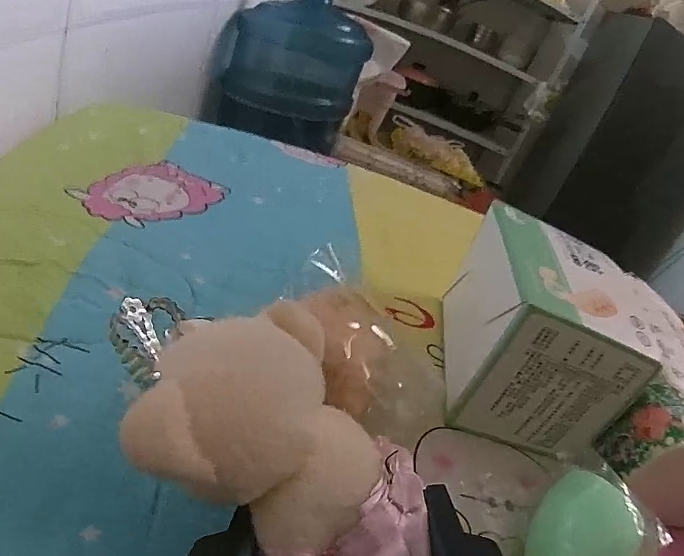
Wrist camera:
> Tell me the distance between the camera and the surface at (x=346, y=291). I need it in inches. Answer in JSON.
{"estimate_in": 6.3}
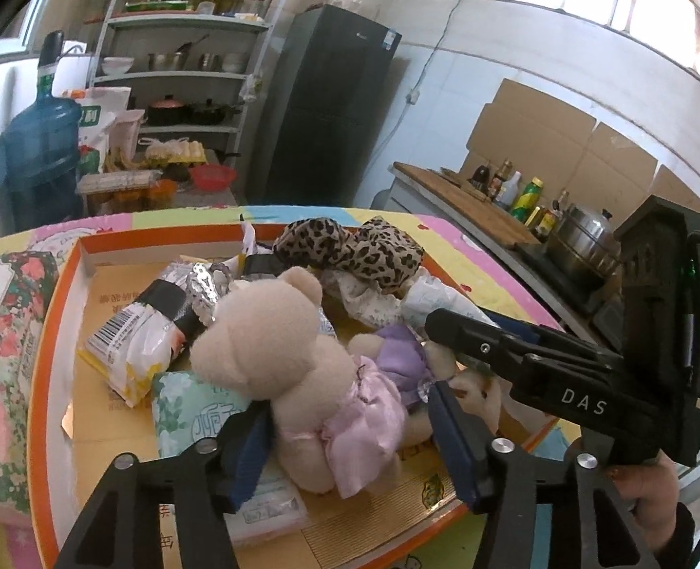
> Tell me the distance between the camera and the surface at (x=546, y=451). I need it in inches. Answer in JSON.
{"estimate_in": 6.8}
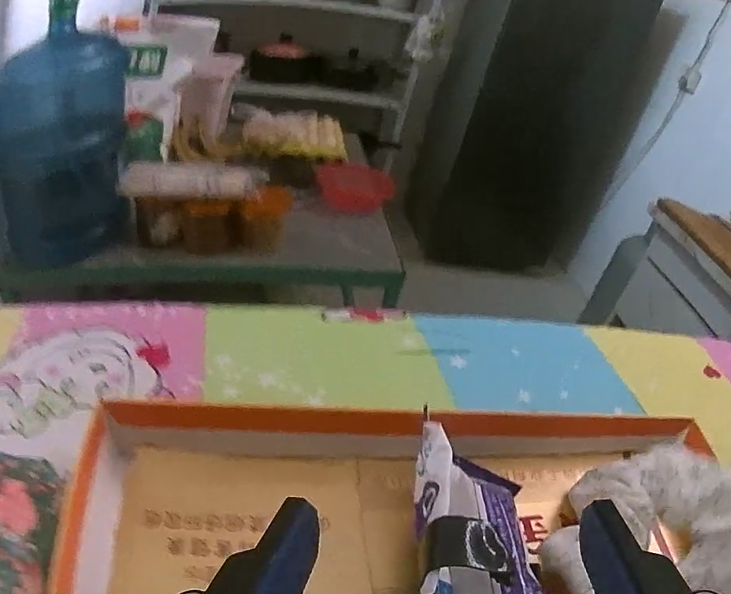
> Tell me the distance between the camera and the surface at (x=597, y=274). I need it in inches. Answer in JSON.
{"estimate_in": 78.0}
